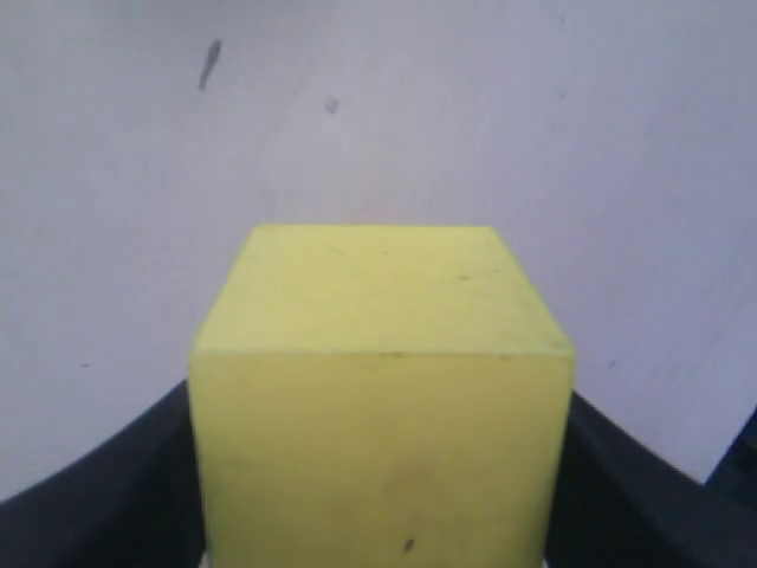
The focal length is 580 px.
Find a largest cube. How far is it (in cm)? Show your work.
Pixel: (382, 369)
Edge pixels: (191, 397), (569, 397)
Apparent span = 569 − 191 = 378 px
Actual span ≈ 5.7 cm
Distance from the camera = focal length × actual span / apparent span = 580 × 5.7 / 378 = 8.7 cm
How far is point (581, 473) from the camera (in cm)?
8.9
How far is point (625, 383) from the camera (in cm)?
21.9
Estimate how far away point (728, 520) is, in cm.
6.9
